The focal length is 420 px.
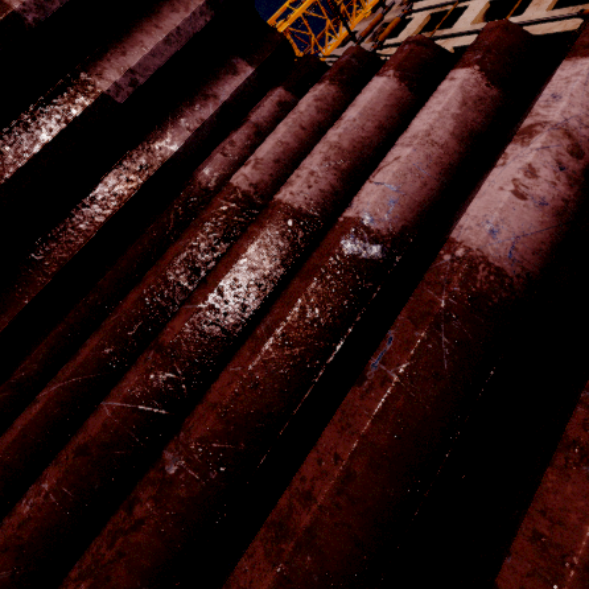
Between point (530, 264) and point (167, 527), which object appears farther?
point (167, 527)

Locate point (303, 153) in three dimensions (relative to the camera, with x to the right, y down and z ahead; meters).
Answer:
(0.05, -0.81, 2.35)

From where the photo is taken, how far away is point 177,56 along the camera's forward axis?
2.56m

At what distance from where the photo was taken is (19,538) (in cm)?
174

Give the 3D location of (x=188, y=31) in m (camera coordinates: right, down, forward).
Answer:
(-0.65, -1.64, 2.52)

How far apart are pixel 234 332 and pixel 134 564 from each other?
0.80 m

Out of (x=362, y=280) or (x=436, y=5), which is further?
(x=436, y=5)

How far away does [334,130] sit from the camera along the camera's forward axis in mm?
2047

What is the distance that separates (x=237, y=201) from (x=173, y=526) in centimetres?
150

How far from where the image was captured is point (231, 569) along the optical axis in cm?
115

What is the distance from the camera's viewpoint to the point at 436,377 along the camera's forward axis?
1126 millimetres

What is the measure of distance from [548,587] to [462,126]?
151 centimetres

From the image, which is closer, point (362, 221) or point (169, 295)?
point (362, 221)

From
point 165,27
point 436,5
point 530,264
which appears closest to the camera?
point 530,264

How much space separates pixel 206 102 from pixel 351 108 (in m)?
1.18

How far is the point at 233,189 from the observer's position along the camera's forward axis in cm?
232

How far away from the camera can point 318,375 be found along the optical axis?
1.47 m

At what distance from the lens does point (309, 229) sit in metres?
1.92

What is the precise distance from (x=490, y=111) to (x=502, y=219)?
733 mm

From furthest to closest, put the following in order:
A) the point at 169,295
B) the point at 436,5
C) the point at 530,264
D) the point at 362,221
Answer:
the point at 436,5
the point at 169,295
the point at 362,221
the point at 530,264

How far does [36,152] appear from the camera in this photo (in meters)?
2.34

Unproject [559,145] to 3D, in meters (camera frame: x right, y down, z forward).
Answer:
(0.86, -0.48, 1.24)

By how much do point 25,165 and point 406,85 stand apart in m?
2.05
